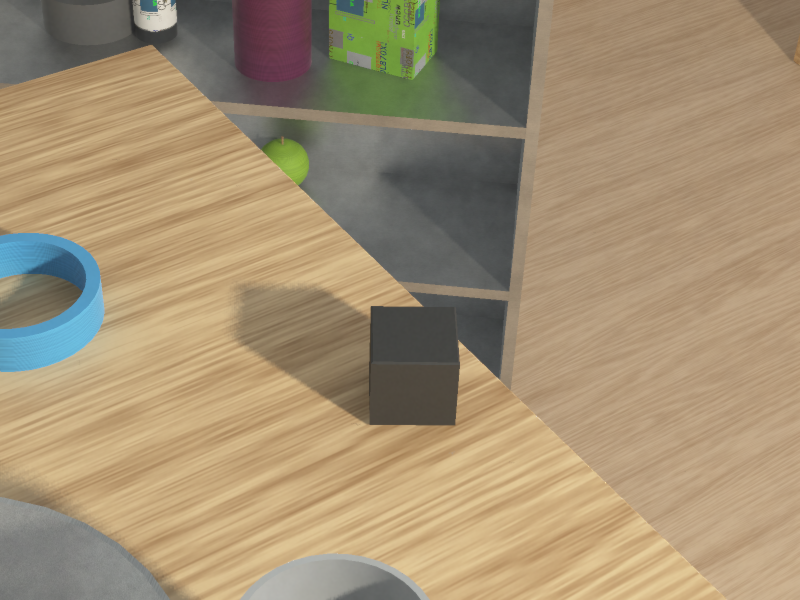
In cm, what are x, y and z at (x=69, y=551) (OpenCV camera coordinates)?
(-14.8, 11.3, 66.9)

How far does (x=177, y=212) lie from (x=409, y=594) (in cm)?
40.1

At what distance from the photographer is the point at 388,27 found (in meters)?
1.540

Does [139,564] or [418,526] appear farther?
[418,526]

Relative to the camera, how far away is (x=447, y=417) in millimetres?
780

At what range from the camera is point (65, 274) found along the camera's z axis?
86.3 cm

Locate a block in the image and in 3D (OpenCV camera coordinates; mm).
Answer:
(413,366), at (7, 34, 756)

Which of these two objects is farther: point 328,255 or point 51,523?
point 328,255

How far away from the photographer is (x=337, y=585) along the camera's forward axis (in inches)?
23.58

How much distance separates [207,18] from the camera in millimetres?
1652

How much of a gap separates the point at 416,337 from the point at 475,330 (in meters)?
1.153

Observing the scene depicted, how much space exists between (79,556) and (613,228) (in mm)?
1532

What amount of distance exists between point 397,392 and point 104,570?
0.183 meters

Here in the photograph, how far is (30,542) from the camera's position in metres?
0.675

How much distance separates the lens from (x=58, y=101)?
1.009 meters

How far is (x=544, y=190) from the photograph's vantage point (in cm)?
218.1

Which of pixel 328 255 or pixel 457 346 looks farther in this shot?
pixel 328 255

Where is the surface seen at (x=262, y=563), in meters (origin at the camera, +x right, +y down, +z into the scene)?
(-0.065, 0.125, 0.711)
